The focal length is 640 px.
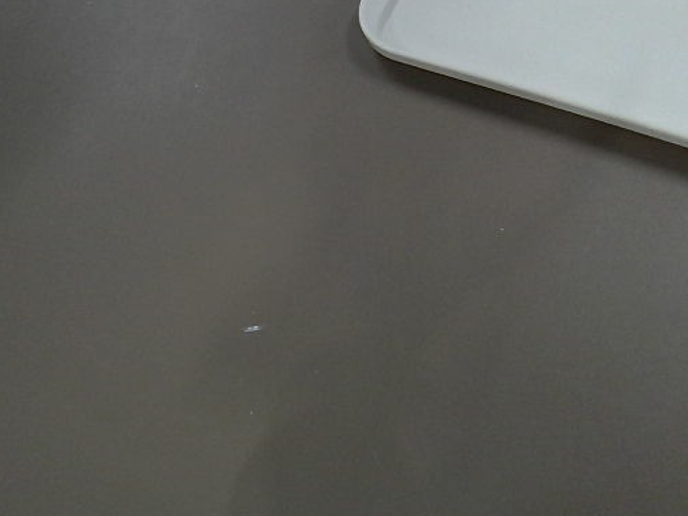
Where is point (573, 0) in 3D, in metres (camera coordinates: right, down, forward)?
(0.123, -0.138, 0.344)

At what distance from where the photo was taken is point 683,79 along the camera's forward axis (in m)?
0.315

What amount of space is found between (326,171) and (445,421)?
0.454ft

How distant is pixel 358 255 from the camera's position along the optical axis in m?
0.310

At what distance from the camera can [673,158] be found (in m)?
0.302

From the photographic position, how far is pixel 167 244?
1.085 feet

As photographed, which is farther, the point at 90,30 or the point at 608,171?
the point at 90,30

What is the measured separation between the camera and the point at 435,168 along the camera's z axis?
32.1cm

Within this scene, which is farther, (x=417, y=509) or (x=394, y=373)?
(x=394, y=373)

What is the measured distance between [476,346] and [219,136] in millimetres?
179

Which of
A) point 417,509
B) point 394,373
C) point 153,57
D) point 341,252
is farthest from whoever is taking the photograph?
point 153,57

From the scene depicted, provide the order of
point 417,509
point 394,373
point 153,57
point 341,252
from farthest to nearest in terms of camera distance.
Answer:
point 153,57
point 341,252
point 394,373
point 417,509

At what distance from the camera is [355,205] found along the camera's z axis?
12.63 inches

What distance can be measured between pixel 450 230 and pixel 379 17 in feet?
0.446

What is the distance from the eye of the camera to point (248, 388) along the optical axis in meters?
0.295

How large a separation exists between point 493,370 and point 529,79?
0.152 meters

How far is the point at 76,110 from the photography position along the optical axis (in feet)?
1.235

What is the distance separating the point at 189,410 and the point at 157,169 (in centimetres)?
13.6

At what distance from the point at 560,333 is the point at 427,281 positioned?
6.2cm

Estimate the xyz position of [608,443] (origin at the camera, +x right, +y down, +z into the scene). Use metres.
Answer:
(0.106, 0.075, 0.262)

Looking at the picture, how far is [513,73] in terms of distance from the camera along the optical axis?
33.2 cm

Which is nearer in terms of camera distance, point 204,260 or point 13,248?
point 204,260

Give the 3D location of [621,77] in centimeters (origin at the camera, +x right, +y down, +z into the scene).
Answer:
(13.8, -9.0, 32.1)
